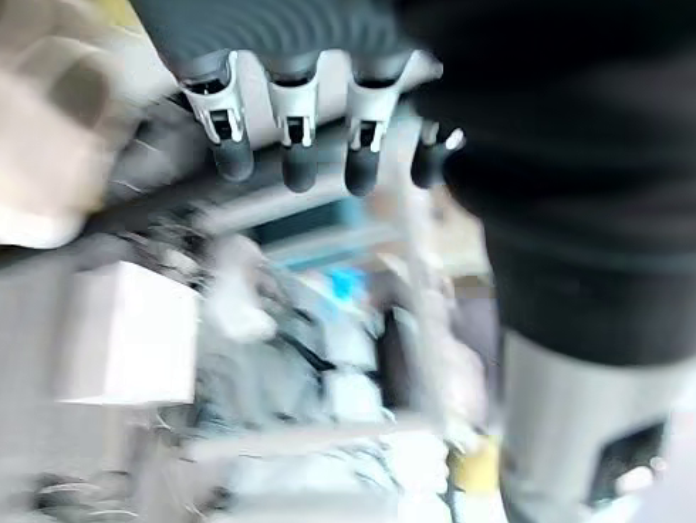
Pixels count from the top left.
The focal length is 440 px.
- Please report the distance between the lens and the point at <570, 485>. I need it in inches.
- Around 5.9 in.
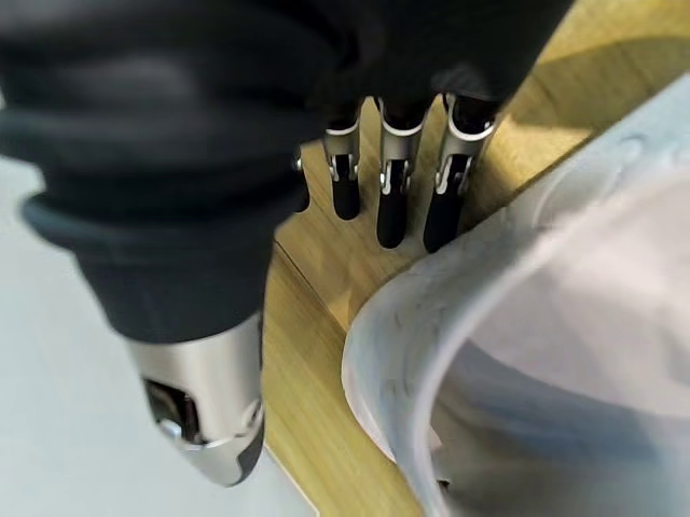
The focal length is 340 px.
- Please report the distance between the lens and the point at <68, 134>. I need it in inches.
- Around 1.6 in.
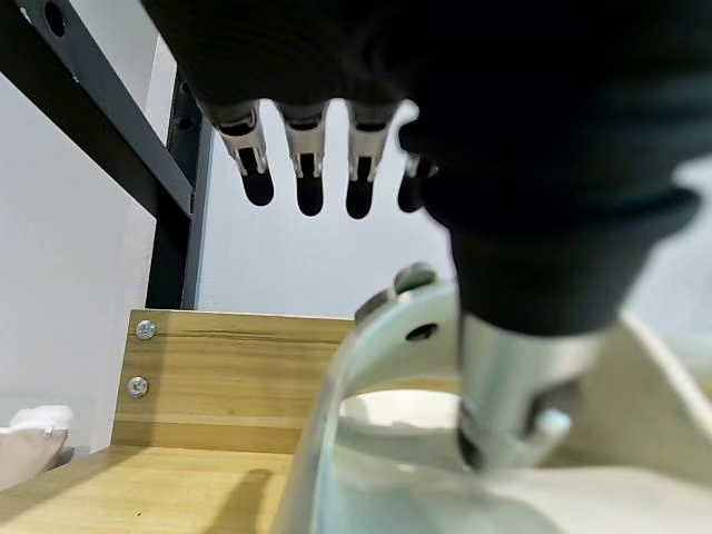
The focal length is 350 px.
- Please report the distance between the lens and the point at <359, 474>. I need it in inches.
- Around 3.5 in.
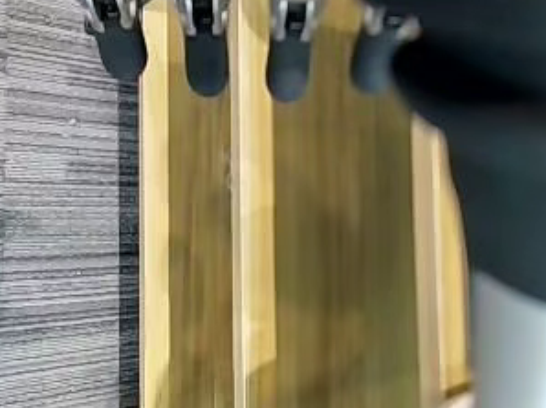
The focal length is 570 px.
- Please report the distance between the lens and the point at <173, 70>. I need it in inches.
- Around 25.3 in.
